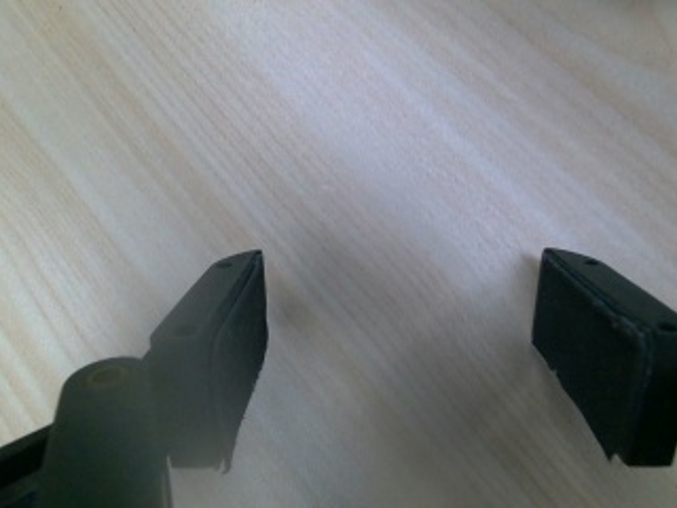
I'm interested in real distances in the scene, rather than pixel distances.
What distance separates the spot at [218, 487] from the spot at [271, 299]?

Around 49 mm, point to point.

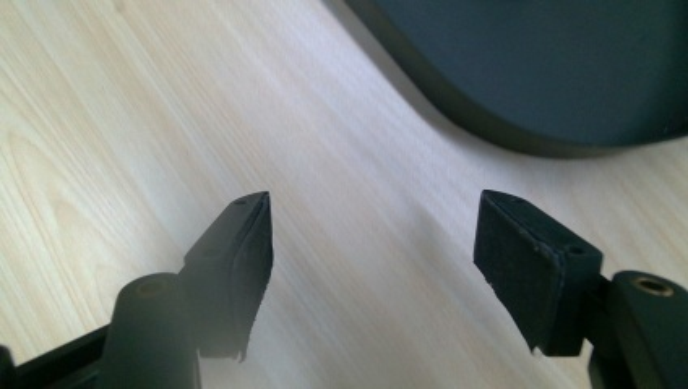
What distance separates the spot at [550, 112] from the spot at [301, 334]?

Around 141 mm, point to point.

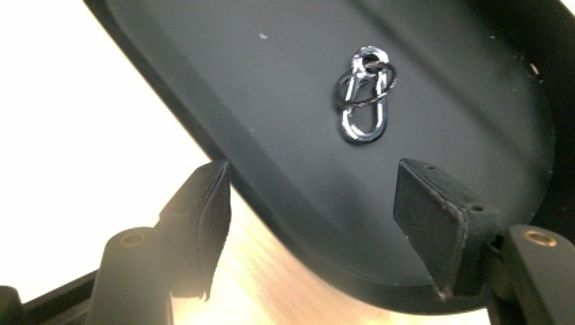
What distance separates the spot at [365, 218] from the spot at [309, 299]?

Around 50 mm, point to point.

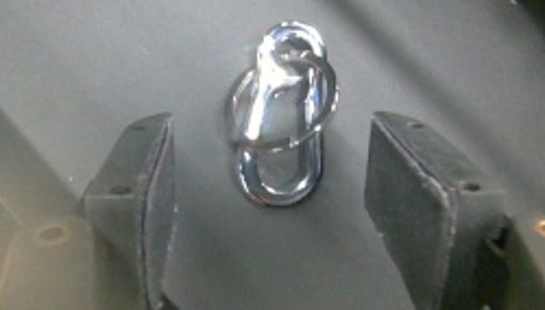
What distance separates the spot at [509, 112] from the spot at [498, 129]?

Around 6 mm, point to point.

